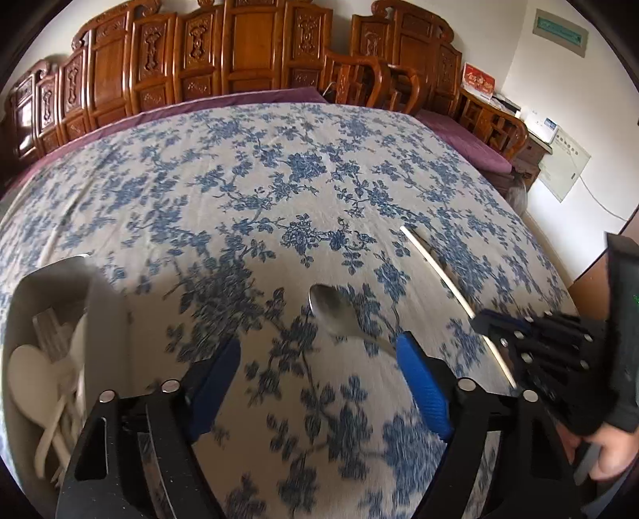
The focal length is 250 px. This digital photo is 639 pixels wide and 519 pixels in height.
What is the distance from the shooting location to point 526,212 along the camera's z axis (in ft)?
3.980

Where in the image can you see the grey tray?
[106, 303]

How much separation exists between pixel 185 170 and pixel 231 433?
0.935 feet

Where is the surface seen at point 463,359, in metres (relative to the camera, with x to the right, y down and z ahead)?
(0.115, 0.069, 0.162)

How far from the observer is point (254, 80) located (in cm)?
79.9

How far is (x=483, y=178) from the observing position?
36.9cm

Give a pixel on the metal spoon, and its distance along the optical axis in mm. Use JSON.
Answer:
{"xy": [335, 313], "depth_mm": 159}

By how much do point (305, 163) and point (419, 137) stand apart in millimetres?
302

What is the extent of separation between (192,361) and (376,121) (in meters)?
0.512

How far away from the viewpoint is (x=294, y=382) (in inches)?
5.58

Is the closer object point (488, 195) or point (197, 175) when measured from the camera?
point (197, 175)

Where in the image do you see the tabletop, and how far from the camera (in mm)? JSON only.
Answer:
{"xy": [259, 192], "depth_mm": 240}

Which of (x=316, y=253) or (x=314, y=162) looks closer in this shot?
(x=316, y=253)

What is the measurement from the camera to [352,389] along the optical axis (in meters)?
0.143

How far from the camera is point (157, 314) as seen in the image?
15.1 centimetres

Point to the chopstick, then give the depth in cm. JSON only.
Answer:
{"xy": [435, 272], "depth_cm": 21.0}

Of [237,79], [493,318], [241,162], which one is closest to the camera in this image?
[493,318]

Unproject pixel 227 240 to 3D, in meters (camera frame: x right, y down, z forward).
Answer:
(-0.078, -0.026, 0.198)

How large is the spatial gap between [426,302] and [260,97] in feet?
3.169

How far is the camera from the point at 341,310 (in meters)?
0.162

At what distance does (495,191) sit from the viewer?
0.349 metres
